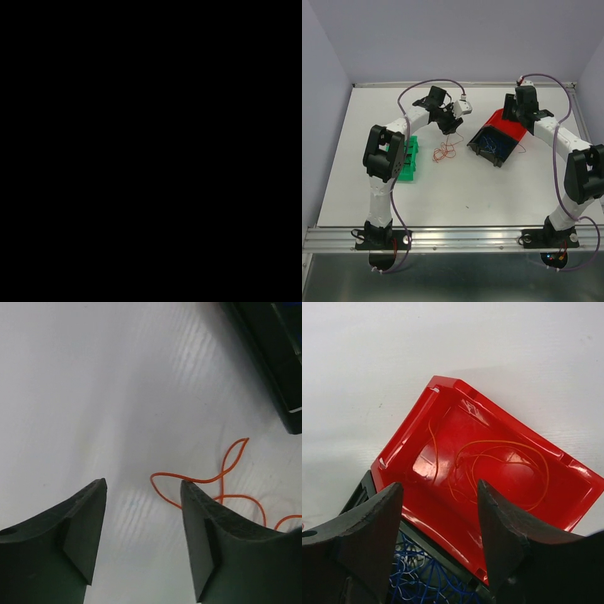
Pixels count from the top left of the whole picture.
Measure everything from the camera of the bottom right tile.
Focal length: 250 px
Prompt: Depth estimate for the red bin at (572,491), please. [mm] Reply in plain English.
Response: Depth: 192 millimetres.

Prompt: Verify: TCP axis passes within 40 millimetres of the black bin at (410,536). Answer yes or no.
Response: no

Prompt: Is the red bin at (572,491) located at the right of the gripper, in this picture? Answer yes or no.
Response: yes

